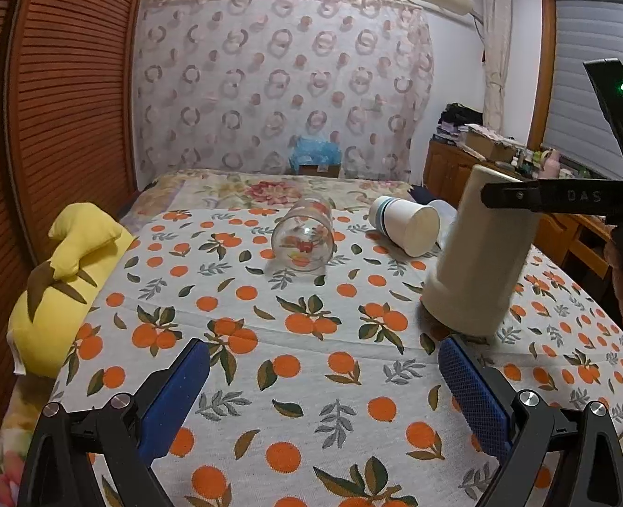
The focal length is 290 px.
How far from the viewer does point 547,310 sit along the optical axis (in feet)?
0.90

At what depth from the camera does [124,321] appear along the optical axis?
21.8cm

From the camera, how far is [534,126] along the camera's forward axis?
1445mm

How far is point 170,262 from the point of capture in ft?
1.01

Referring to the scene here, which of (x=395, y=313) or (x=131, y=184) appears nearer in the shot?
(x=395, y=313)

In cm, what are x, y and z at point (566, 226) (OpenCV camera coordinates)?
(124.5, -14.1, 98.7)

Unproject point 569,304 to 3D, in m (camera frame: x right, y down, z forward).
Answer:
(0.374, 0.073, 0.287)

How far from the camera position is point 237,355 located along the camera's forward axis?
0.21 m

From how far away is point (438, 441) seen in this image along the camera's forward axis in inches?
5.91

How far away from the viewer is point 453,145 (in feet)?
6.40

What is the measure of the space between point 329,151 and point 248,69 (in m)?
0.89

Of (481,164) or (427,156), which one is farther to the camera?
(427,156)

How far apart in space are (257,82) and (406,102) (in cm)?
116.0

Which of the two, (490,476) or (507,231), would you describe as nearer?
(490,476)

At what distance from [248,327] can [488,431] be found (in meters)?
0.20

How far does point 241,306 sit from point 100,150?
40.10 inches

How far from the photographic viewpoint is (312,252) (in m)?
0.31

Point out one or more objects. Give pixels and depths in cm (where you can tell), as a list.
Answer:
- yellow plush (61,287)
- tall cream cup (482,252): 19.5 cm
- white paper cup (405,224): 33.5 cm
- orange-print tablecloth (278,362): 20.8 cm
- clear printed glass (304,240)
